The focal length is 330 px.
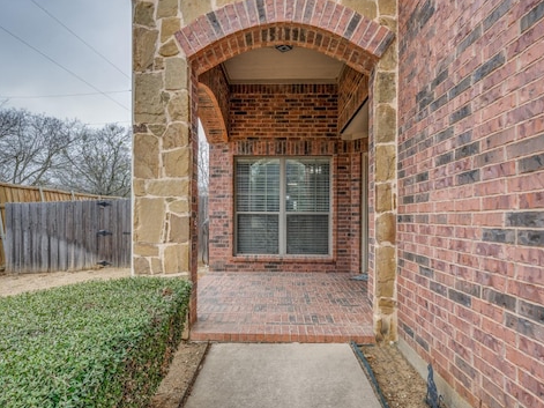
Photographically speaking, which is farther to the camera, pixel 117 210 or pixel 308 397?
pixel 117 210

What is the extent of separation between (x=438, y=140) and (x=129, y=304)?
230 cm

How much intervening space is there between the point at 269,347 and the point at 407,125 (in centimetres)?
233

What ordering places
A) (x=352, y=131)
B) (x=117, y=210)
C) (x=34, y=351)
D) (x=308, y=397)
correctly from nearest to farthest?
(x=34, y=351), (x=308, y=397), (x=352, y=131), (x=117, y=210)

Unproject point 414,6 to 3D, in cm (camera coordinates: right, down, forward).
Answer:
(117, -163, 284)

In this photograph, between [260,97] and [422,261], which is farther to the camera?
[260,97]

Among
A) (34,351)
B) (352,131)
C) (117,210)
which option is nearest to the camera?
(34,351)

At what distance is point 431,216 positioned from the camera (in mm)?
2448

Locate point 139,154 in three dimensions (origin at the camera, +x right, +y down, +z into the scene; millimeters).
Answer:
(-1283, -474, 3227)

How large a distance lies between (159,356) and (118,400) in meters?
0.57

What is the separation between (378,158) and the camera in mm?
3187

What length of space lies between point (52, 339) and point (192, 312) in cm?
195

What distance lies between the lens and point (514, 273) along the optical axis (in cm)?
156

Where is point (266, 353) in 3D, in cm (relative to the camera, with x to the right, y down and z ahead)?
(-5, 132, 289)

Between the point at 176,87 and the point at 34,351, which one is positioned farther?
the point at 176,87

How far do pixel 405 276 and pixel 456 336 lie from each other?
0.91m

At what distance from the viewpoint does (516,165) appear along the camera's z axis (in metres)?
1.56

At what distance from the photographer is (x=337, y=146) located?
6274mm

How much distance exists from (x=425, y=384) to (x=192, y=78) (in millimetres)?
3401

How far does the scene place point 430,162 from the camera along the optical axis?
97.2 inches

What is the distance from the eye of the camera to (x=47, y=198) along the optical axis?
9.01 m

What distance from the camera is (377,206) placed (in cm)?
316

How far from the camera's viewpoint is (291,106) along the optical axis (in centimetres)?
630
